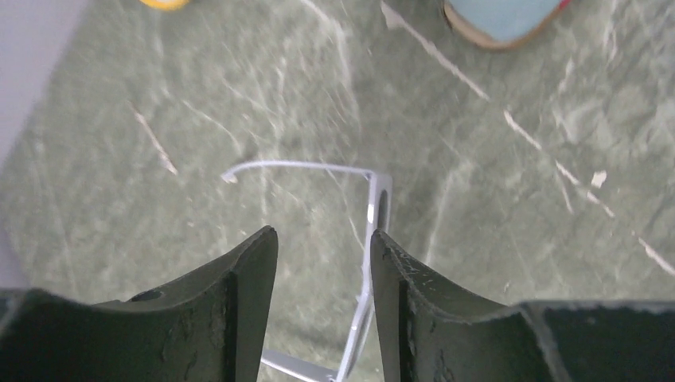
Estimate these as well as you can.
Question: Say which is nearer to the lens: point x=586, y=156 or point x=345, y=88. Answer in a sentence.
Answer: Comparing point x=586, y=156 and point x=345, y=88, the smaller distance from the camera belongs to point x=586, y=156.

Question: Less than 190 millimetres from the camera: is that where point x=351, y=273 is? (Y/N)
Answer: N

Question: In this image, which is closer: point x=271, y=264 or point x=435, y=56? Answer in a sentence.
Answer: When point x=271, y=264 and point x=435, y=56 are compared by distance to the camera, the closer is point x=271, y=264.

